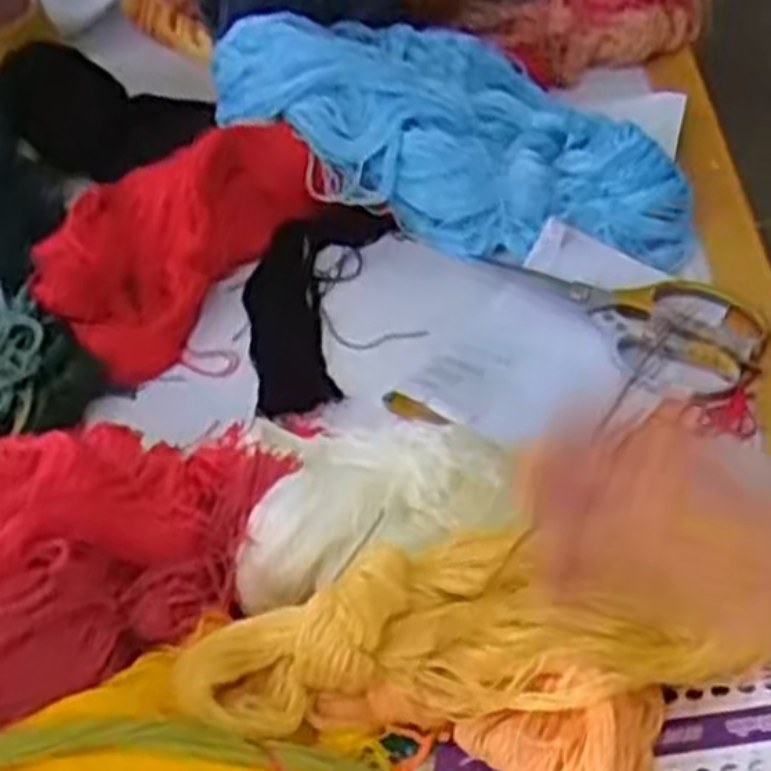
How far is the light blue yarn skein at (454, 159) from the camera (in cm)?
83.3
